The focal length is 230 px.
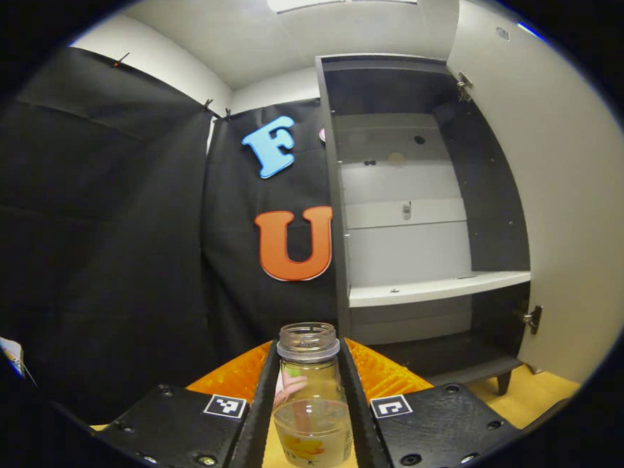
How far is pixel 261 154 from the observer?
85.3 cm

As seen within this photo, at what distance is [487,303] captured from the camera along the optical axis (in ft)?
1.219

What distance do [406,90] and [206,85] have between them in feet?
4.862

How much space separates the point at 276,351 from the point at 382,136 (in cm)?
63.7

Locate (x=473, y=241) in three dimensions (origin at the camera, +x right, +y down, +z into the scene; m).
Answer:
(0.390, 0.017, 0.455)

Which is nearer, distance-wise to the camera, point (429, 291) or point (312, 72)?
point (429, 291)

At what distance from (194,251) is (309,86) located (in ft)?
4.530

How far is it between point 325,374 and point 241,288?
0.692 metres

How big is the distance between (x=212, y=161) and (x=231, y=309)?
672 mm

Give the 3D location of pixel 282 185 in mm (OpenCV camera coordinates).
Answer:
(-105, -198, 801)

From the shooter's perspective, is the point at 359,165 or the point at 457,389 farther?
the point at 359,165

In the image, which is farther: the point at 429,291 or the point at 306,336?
the point at 429,291

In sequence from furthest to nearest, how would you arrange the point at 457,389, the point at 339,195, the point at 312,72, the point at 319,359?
the point at 312,72
the point at 339,195
the point at 319,359
the point at 457,389

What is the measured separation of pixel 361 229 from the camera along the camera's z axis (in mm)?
537

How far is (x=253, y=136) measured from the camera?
2.894 ft

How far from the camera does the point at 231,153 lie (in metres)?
0.873

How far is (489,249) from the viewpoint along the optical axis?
385mm

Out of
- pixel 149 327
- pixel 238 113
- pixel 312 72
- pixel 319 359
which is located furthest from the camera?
pixel 312 72

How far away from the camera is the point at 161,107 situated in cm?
62.8

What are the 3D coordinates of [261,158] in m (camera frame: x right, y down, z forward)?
(-0.198, -0.338, 0.848)

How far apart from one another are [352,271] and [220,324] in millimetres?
567

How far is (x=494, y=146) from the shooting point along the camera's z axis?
0.300 m

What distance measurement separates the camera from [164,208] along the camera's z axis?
685 millimetres
